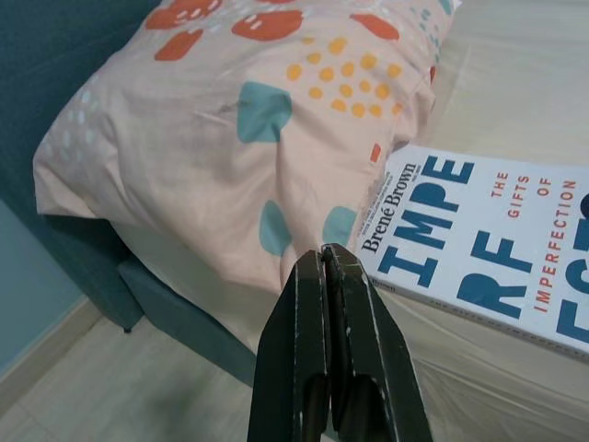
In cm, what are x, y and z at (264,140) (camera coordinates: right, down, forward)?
(-2.5, -6.1, 29.2)

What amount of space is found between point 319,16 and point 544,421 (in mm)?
393

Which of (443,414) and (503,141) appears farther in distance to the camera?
(503,141)

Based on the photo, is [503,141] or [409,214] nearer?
[409,214]

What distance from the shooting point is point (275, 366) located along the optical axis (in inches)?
2.71

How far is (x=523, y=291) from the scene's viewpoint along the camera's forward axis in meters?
0.252

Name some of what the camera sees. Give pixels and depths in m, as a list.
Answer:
- book (478, 243): 0.280 m

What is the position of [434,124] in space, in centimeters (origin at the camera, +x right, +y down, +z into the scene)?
(16.9, -11.3, 44.8)

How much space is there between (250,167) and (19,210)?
37.2 centimetres

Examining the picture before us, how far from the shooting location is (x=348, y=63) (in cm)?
33.0

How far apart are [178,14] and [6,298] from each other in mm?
507

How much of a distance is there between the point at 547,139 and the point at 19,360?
2.790 ft

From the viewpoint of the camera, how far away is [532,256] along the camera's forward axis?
263mm

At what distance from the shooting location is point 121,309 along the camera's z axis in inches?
26.37

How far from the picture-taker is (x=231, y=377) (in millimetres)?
660

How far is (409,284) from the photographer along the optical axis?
275 millimetres

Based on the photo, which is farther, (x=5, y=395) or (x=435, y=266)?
(x=5, y=395)

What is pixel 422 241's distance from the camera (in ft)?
0.958
